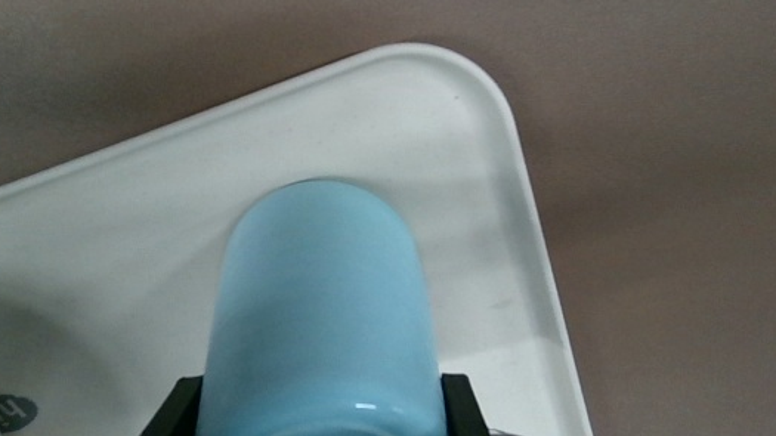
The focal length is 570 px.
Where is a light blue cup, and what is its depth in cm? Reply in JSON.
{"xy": [321, 432], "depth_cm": 11.5}
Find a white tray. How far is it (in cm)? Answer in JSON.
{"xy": [62, 287], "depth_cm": 19.3}
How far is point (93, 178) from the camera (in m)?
0.182
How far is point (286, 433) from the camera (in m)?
0.114
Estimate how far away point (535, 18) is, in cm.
17.8
